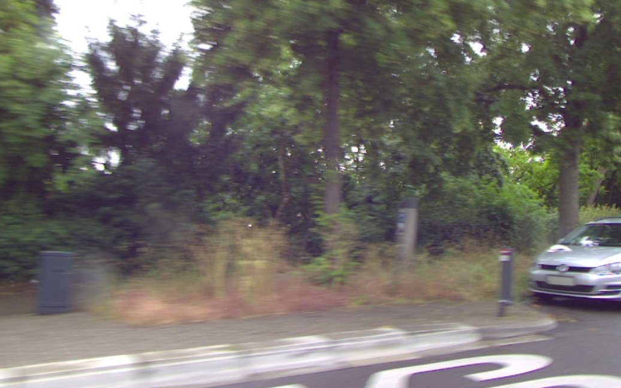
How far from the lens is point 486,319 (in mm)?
7293

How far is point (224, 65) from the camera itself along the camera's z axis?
8754 millimetres

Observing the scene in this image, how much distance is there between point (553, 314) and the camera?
8350 mm

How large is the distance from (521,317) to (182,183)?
762 centimetres

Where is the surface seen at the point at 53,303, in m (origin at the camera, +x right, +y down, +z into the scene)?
(-3.67, 1.50, 8.11)

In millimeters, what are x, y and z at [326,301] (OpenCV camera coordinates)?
(211, 1492, 8548)

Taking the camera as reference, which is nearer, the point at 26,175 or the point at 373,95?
the point at 373,95

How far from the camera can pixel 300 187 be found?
61.6ft

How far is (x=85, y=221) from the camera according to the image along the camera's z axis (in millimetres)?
10559

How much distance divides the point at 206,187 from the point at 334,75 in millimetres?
4798

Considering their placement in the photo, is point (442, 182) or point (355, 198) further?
point (442, 182)

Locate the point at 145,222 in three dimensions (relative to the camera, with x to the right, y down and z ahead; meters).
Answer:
(-3.27, 0.55, 11.35)

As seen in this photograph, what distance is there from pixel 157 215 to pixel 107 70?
2.87 meters

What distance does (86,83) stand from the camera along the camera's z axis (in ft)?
35.2

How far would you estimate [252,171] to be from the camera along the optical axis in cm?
1853

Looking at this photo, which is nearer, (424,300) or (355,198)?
(424,300)

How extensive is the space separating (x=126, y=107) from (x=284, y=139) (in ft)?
23.3

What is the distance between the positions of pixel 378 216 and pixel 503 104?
4549 mm

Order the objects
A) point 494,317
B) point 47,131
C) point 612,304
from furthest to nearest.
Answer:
1. point 47,131
2. point 612,304
3. point 494,317

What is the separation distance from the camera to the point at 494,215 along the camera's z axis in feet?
62.5

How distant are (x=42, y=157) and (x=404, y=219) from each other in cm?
758

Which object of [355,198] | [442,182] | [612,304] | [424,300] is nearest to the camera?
[424,300]

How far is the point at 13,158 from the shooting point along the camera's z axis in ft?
35.5
